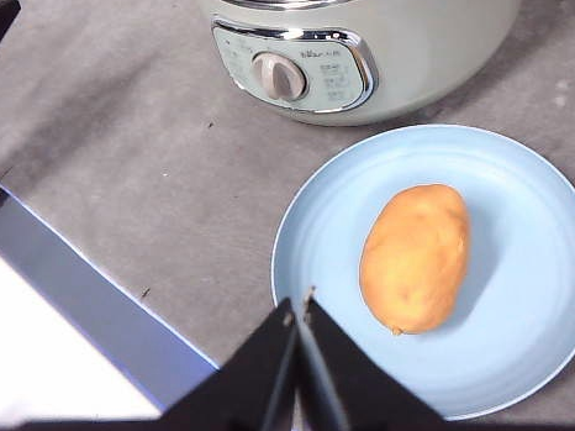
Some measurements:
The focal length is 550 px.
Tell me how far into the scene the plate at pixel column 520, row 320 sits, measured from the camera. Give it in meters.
0.334 meters
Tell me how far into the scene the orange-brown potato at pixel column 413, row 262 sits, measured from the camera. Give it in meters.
0.314 meters
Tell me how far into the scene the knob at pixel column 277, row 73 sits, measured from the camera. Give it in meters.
0.368 meters
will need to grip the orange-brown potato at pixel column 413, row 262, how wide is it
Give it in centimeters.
6.1 centimeters
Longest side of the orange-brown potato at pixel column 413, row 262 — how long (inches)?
3.4 inches
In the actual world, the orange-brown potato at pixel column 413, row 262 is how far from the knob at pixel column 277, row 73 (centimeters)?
15.4 centimeters
